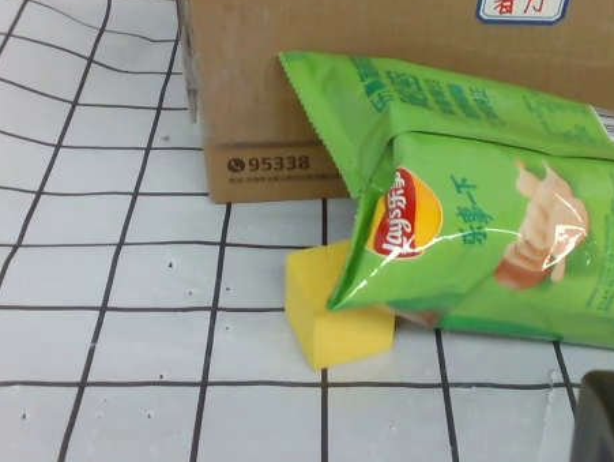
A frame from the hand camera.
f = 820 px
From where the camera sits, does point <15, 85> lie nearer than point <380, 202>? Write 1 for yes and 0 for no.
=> 0
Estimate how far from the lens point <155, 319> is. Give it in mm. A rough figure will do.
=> 362 mm
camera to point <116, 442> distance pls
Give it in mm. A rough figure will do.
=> 315 mm
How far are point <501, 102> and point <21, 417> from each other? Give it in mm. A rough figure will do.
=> 230 mm
